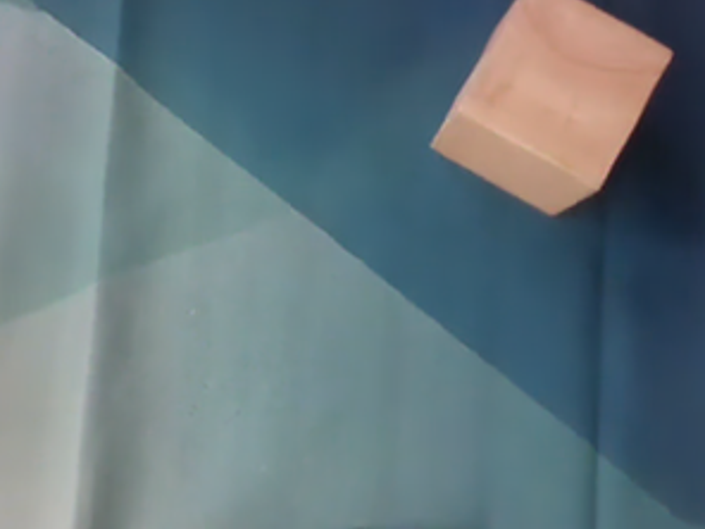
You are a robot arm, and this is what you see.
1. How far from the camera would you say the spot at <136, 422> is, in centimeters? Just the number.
42.4
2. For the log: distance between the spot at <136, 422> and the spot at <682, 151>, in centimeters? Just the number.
25.1
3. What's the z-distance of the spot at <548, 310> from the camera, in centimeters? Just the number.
44.6
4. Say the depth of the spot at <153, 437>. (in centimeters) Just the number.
42.4
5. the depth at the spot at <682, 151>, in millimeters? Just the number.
459
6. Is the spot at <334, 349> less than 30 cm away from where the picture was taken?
No.
